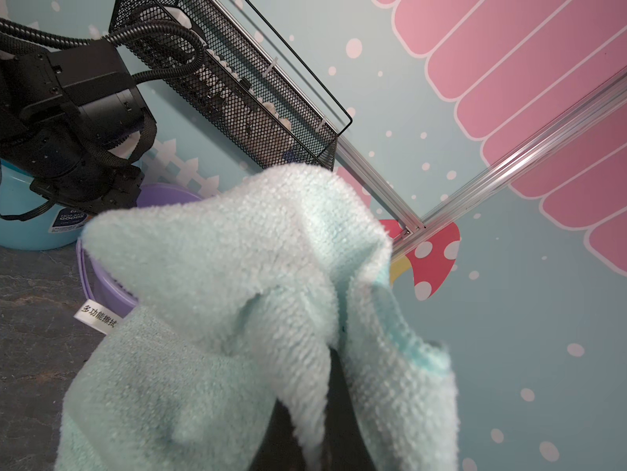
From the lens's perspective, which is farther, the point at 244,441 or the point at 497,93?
the point at 497,93

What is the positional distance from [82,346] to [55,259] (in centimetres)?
15.3

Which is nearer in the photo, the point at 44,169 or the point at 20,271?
the point at 44,169

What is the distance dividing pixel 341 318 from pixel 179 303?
0.161 ft

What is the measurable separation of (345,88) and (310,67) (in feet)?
0.269

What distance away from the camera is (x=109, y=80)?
21.6cm

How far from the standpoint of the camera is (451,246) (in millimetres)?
613

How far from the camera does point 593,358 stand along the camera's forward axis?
347 millimetres

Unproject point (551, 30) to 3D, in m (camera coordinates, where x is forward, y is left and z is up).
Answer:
(0.474, -0.428, 0.344)

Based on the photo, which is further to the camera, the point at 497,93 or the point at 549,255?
the point at 497,93

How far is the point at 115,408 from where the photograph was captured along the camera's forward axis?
0.101 metres

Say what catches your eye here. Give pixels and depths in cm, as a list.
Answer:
- cloth [223,265]: 7.4 cm

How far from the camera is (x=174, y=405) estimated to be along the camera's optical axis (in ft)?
0.335

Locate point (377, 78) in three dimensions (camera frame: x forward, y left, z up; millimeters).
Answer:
(534, -131, 299)

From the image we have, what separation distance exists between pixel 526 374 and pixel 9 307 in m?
0.752

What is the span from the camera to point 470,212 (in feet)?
2.057

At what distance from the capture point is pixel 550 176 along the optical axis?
0.521m

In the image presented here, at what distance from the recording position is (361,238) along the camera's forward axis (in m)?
0.094
